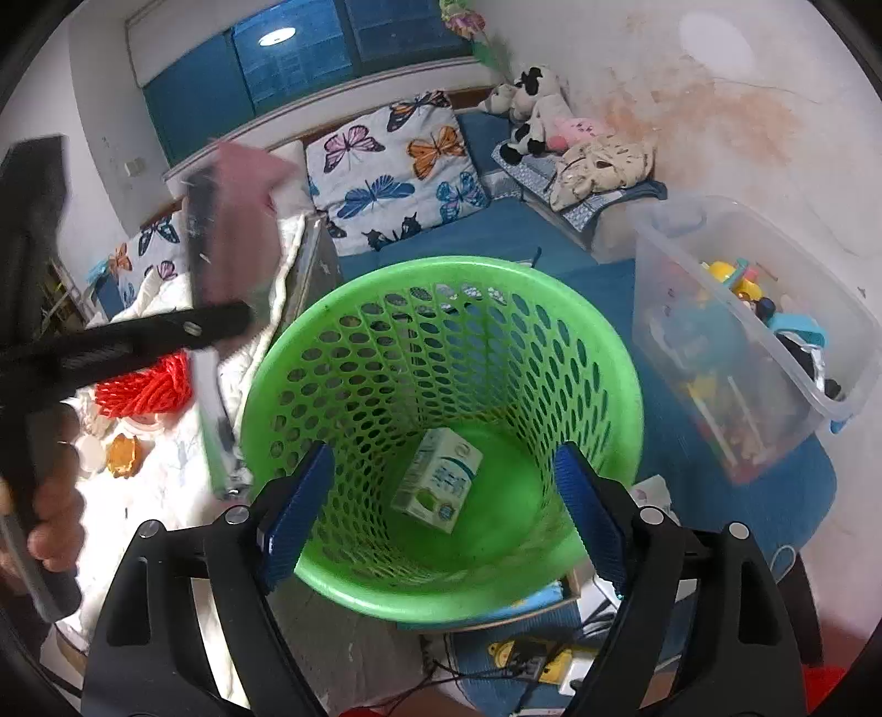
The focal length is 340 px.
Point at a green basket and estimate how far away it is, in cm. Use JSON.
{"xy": [550, 281], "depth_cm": 24.9}
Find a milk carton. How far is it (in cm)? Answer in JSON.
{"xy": [438, 480], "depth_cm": 36.5}
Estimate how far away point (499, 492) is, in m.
0.37
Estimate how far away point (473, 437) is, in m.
0.42
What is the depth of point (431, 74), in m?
1.39
